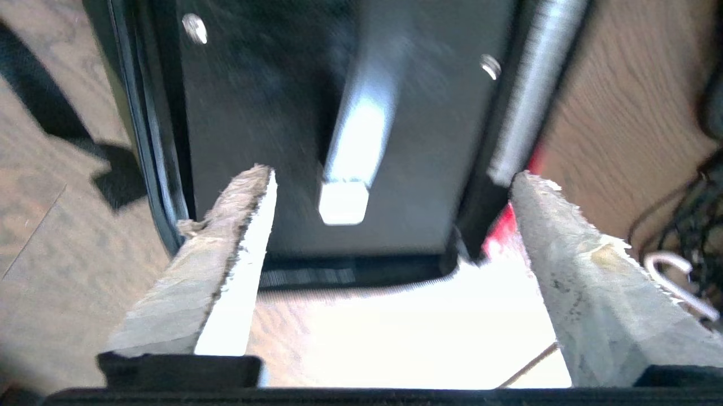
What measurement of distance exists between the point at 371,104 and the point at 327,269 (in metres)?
0.108

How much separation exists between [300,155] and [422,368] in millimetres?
504

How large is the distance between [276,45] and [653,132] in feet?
1.596

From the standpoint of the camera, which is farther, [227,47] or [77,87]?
[77,87]

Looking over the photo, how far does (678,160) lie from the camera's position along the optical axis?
0.480m

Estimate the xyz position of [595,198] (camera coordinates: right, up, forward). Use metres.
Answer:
(0.308, 0.013, 0.480)

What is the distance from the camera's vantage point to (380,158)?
198 mm

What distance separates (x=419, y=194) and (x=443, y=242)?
48 mm

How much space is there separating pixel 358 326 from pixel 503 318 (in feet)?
0.774

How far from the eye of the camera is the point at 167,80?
163mm

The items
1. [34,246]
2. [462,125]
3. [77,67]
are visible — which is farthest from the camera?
[34,246]

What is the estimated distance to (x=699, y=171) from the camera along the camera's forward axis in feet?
1.642

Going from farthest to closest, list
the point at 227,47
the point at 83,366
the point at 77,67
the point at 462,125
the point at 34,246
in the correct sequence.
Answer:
the point at 83,366 > the point at 34,246 > the point at 77,67 > the point at 462,125 > the point at 227,47

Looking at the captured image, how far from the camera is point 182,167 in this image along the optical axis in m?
0.182

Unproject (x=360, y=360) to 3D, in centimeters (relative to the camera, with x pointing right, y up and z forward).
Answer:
(-0.4, -22.5, 53.8)

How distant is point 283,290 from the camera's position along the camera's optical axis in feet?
0.729

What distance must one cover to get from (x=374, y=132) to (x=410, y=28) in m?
0.051

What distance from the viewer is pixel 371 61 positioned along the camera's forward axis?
16.9cm

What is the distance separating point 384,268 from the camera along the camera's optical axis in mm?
242

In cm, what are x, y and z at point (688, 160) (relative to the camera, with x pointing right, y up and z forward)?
(43.6, 6.5, 48.4)

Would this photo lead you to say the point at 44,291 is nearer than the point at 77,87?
No

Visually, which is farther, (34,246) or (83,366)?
(83,366)

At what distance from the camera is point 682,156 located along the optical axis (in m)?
0.478
